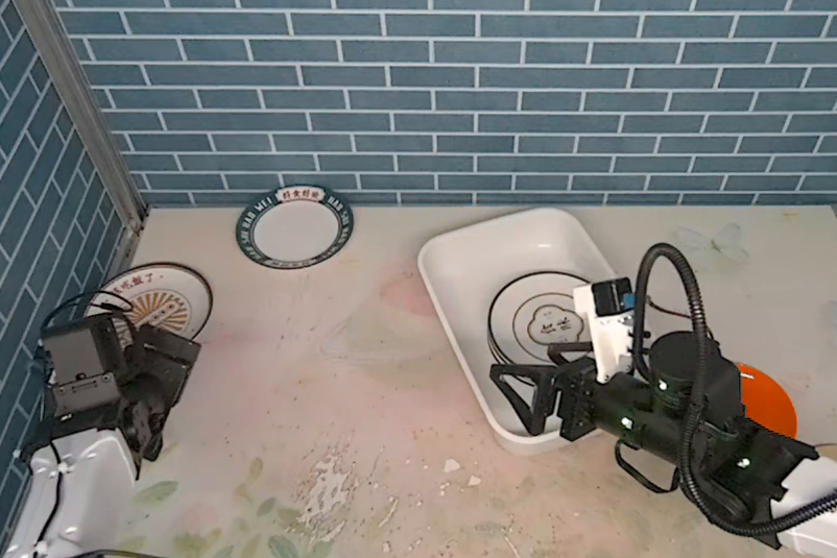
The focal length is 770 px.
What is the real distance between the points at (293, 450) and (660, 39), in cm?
73.2
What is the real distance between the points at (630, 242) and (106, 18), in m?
0.81
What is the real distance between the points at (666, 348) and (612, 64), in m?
0.57
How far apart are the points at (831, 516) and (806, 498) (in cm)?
2.3
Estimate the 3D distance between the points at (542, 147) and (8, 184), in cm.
73.5
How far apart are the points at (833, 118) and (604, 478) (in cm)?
65.2
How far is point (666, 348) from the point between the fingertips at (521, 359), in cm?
19.1
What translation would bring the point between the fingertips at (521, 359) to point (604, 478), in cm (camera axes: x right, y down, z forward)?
11.4, 16.5, 16.7
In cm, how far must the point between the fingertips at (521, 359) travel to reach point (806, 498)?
30.4
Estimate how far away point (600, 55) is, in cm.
106.9
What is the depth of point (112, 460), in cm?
58.8
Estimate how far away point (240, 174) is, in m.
1.24
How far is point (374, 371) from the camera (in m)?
1.06
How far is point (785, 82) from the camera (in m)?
1.11
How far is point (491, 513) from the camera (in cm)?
92.0
